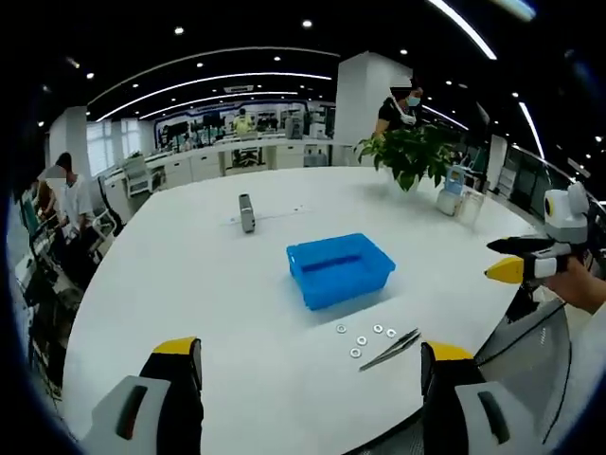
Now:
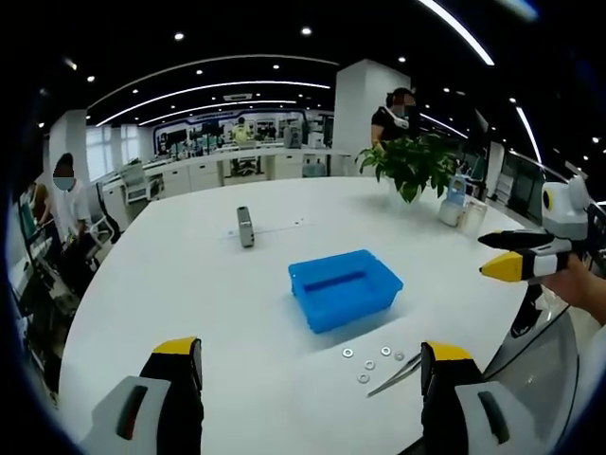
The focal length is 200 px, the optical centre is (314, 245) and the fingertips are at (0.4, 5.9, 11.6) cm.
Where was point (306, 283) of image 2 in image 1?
[303, 264]
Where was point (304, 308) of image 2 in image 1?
[301, 288]
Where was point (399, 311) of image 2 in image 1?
[391, 291]
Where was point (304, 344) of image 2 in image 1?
[301, 321]
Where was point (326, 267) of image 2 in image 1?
[323, 249]
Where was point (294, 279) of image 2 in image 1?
[292, 260]
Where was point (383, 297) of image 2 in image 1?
[377, 278]
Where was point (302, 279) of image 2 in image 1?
[300, 260]
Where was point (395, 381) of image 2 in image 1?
[386, 357]
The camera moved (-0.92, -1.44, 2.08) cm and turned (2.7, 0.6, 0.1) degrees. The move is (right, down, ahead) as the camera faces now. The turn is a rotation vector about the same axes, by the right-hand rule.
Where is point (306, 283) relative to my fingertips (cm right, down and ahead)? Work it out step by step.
In image 1: (303, 264)
Lens distortion: small
With the camera's turn undone = (303, 264) rotated by (-2.7, -0.6, -0.1) degrees = (301, 274)
Parallax in y = 274 − 283 = -9 px, too small to triangulate
Depth ≈ 36.4 cm
Right of the camera ≈ -1.5 cm
Down from the camera ≈ 7.1 cm
Offset = (right, down, depth) − fingertips = (-1.5, 7.1, 36.4) − (0.4, 5.9, 11.6) = (-1.9, 1.2, 24.8) cm
Would closing now pinch that exact spot? no
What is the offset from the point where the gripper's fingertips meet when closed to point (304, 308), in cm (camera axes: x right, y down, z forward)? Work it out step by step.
In image 1: (301, 288)
Lens distortion: too large to triangulate
Depth ≈ 28.2 cm
Right of the camera ≈ -1.5 cm
Down from the camera ≈ 9.2 cm
Offset = (right, down, depth) − fingertips = (-1.5, 9.2, 28.2) − (0.4, 5.9, 11.6) = (-1.9, 3.3, 16.6) cm
Would closing now pinch that exact spot? no
